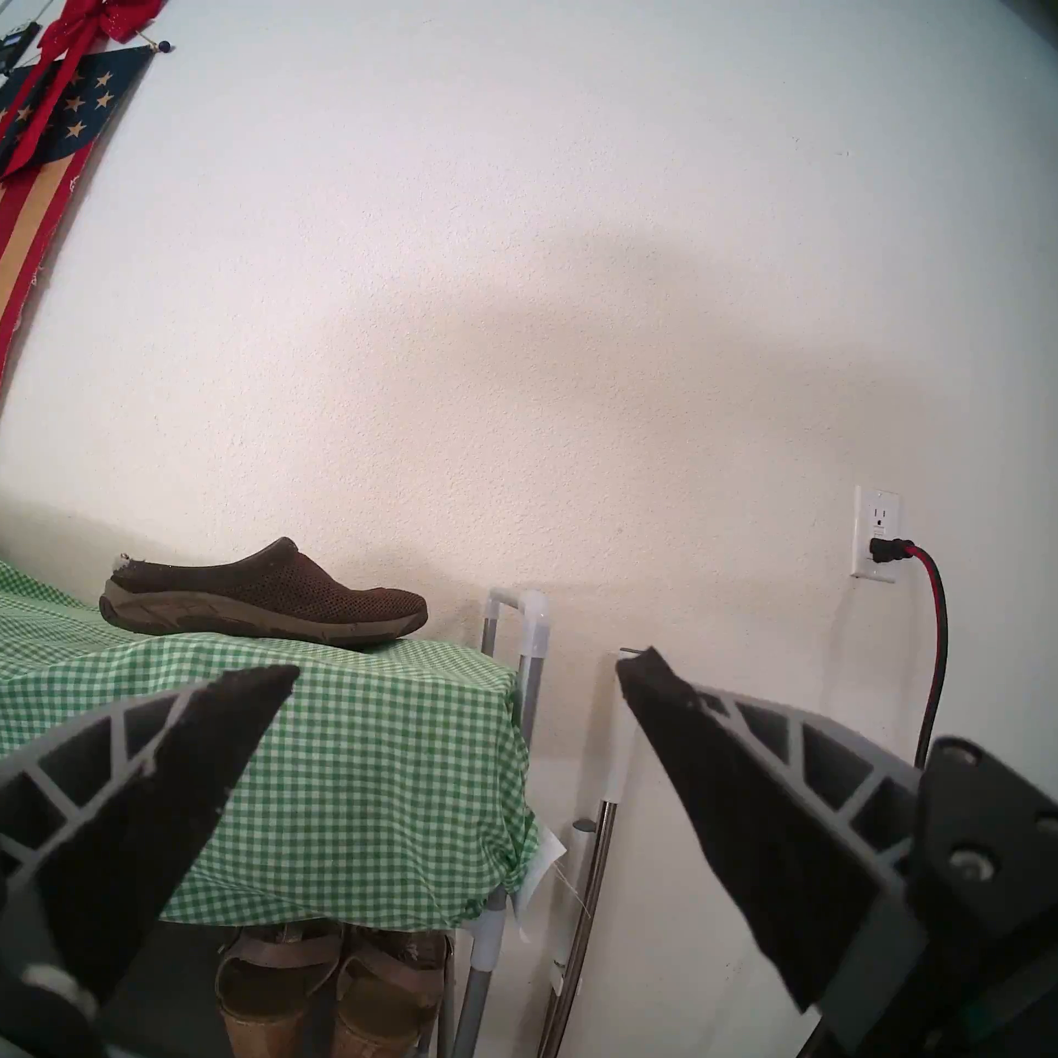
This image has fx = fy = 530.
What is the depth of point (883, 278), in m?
0.645
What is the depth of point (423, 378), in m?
0.622
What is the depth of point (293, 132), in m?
0.667
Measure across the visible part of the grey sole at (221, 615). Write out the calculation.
Actual size ~ 23.6 cm
Opposite edges: (99, 604), (409, 633)
Size in pixels = sqrt((409 - 99)**2 + (633 - 604)**2) = 311 px
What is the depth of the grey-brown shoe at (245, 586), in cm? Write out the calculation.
Actual size ~ 25.1 cm
Opposite edges: (109, 578), (423, 598)
Size in pixels = sqrt((423 - 109)**2 + (598 - 578)**2) = 315 px
Depth = focal length * actual size / size in pixels = 530 * 25.1 / 315 = 42.2 cm
